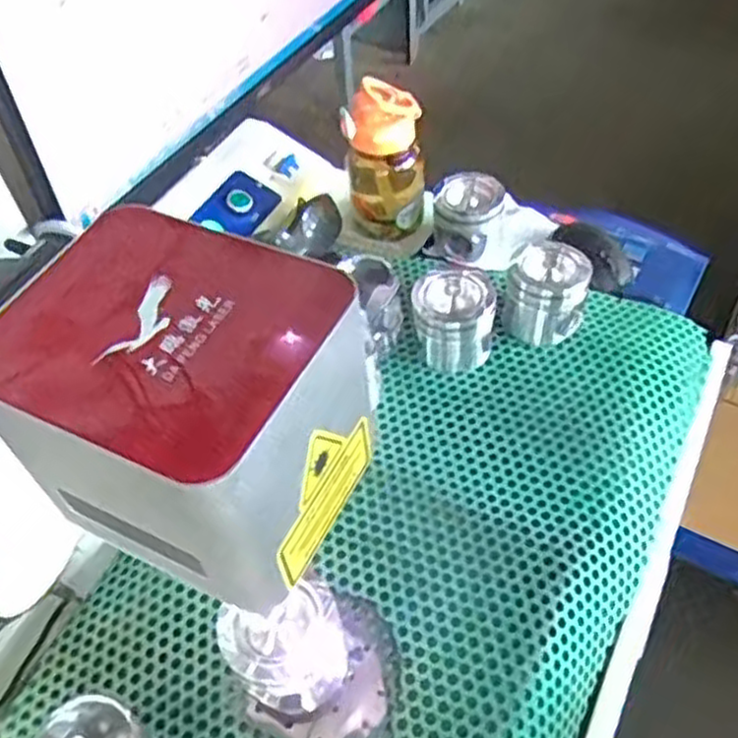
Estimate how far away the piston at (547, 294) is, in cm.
77.2
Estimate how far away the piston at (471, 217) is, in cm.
88.2
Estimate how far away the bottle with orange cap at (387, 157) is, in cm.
88.5
